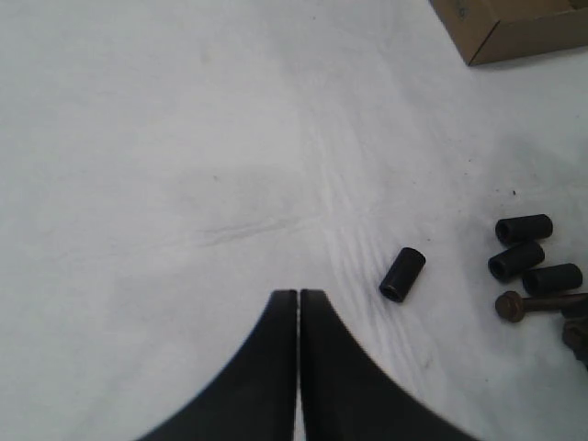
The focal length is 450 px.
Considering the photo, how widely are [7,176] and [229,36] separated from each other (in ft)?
0.646

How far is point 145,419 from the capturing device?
252 millimetres

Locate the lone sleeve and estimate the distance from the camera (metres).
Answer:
[402,274], 0.291 metres

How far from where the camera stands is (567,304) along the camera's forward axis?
0.998ft

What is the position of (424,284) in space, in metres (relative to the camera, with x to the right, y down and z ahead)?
(0.087, 0.056, 0.305)

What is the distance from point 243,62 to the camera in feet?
1.212

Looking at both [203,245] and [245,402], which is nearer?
[245,402]

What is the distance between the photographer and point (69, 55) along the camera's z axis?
0.351 m

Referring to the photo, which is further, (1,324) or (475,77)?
(475,77)

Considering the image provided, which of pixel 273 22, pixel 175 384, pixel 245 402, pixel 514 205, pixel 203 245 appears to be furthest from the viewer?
pixel 273 22

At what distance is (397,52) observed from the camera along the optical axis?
0.394 metres

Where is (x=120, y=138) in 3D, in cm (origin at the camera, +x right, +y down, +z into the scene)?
(-12.4, -4.5, 32.5)

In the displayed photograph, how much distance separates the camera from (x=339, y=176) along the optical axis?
33.4 cm

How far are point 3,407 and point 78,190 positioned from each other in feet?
0.435

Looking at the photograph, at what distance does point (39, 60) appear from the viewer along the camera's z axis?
34.6cm

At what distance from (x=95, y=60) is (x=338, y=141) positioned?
0.197 metres

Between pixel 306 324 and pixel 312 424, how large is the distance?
0.063 ft

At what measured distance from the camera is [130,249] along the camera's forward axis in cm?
29.2
